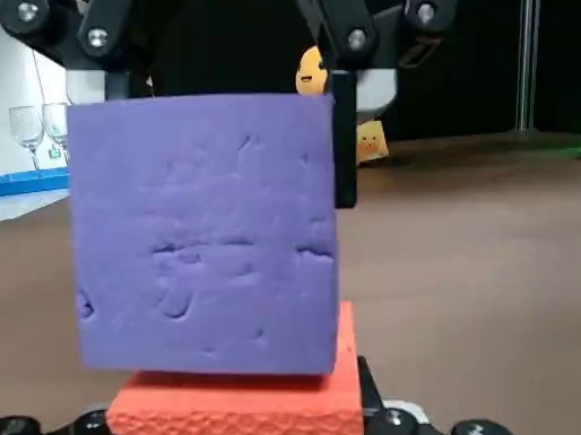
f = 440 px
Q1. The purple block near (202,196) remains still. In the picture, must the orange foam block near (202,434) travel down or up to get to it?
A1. up

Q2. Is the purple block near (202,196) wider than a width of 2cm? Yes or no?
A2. yes

